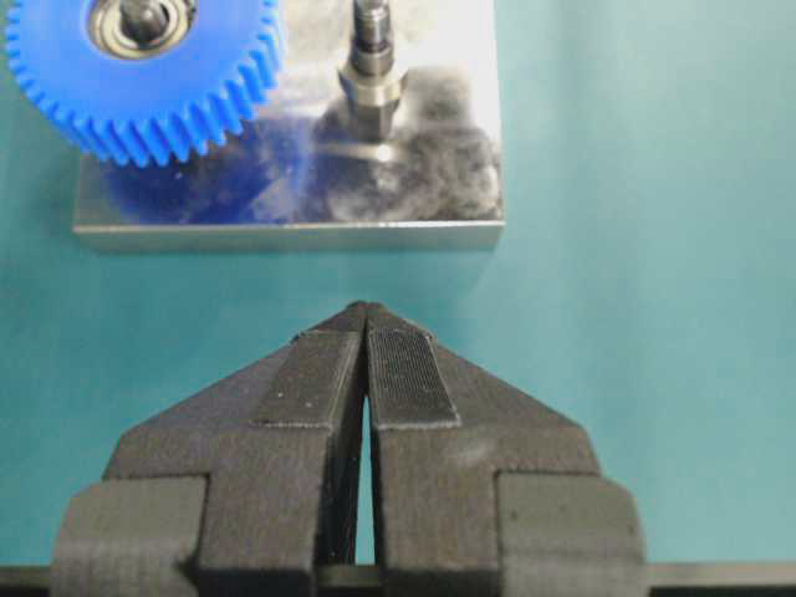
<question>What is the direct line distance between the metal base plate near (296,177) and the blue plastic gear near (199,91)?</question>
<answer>58 millimetres</answer>
